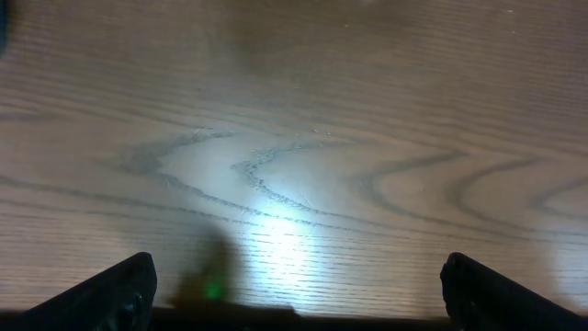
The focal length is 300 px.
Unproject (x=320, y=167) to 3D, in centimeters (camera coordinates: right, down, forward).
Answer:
(2.3, 0.1, 27.7)

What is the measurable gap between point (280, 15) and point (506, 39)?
0.20 m

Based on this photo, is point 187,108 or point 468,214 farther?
point 468,214

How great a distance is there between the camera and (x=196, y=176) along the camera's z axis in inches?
10.52

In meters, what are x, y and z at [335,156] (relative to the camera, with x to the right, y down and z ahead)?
(0.037, -0.009, 0.275)

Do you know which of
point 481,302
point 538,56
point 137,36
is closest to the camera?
point 481,302

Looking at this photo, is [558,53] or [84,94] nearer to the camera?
[84,94]

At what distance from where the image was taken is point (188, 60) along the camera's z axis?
0.24 metres

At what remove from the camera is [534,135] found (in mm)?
289

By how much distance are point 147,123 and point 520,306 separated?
26.3cm

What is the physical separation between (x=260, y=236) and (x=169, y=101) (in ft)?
0.48

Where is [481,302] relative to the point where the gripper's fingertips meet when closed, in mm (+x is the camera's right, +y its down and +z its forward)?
(46, -1, -24)

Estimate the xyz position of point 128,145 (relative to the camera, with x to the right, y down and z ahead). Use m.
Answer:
(-0.143, -0.018, 0.254)

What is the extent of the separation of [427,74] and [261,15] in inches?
5.96

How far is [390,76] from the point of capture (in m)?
0.26

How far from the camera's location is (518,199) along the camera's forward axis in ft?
1.01

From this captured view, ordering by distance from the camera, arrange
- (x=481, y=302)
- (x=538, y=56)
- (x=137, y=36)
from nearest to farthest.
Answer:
(x=481, y=302) < (x=137, y=36) < (x=538, y=56)

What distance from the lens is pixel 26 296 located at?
28.5 centimetres

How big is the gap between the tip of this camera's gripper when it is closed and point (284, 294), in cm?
23.9

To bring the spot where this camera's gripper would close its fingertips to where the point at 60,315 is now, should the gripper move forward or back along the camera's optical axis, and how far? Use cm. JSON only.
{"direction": "back", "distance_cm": 3.2}

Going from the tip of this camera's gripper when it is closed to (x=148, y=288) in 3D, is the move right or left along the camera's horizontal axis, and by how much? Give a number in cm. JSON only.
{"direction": "left", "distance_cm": 4.6}

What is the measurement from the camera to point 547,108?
0.28 meters

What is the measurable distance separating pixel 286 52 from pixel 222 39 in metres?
0.05

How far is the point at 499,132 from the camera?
11.20 inches

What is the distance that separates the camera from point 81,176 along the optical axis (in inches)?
10.12

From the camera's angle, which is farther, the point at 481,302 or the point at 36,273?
the point at 36,273

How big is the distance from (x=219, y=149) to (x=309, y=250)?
0.13m
